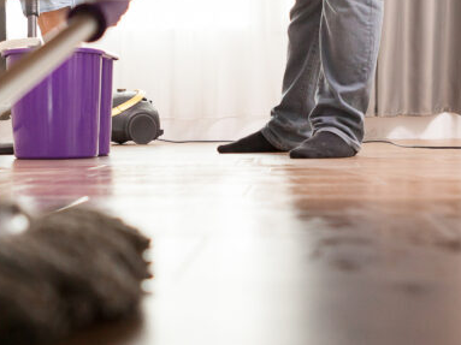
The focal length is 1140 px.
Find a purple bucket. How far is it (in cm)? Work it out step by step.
Position in the image: (61, 109)
Edge pixels: (36, 158), (94, 48)
Apparent span = √((94 - 36)² + (158 - 48)²) = 124 px
True span ≈ 30.7 cm
Depth = focal length × true span / apparent span = 1140 × 30.7 / 124 = 282.2 cm
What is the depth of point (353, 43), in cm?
256.3
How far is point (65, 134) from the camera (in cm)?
281.0
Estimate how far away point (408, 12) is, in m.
4.421
